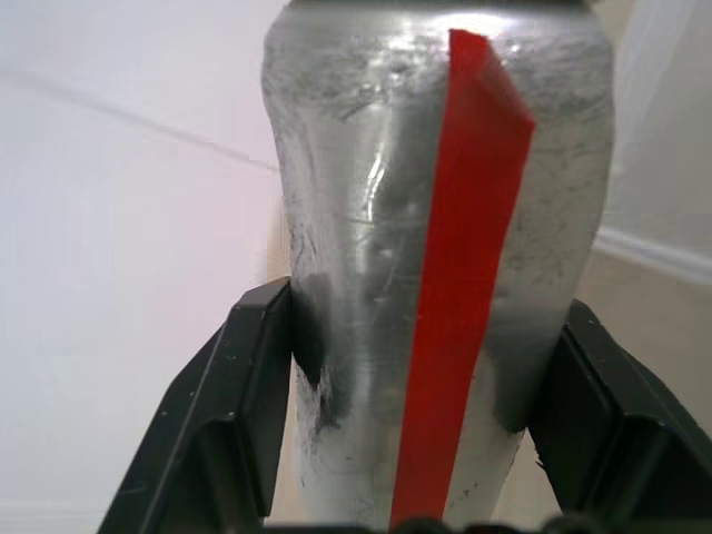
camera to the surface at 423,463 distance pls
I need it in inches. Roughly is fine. 3 in.
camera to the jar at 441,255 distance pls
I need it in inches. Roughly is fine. 2 in.
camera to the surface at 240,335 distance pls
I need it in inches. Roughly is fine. 3 in.
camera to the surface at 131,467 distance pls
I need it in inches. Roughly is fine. 2 in.
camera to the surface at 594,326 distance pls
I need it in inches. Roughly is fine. 3 in.
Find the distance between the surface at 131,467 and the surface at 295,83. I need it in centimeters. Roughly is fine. 6 cm.
